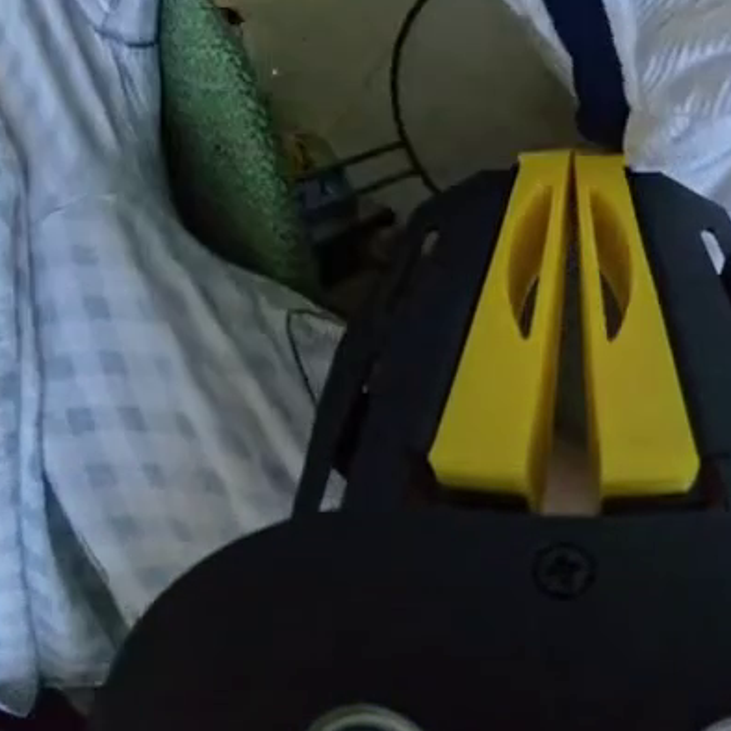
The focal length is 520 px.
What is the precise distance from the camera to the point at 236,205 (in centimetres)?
25.3

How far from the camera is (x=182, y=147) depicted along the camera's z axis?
0.258 meters

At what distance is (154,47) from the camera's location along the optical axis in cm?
24.2

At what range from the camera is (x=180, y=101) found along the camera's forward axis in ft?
0.808

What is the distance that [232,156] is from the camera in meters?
0.241

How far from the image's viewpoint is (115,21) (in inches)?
8.82

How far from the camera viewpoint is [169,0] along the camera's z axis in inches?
8.99

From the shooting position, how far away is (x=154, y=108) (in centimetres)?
25.2
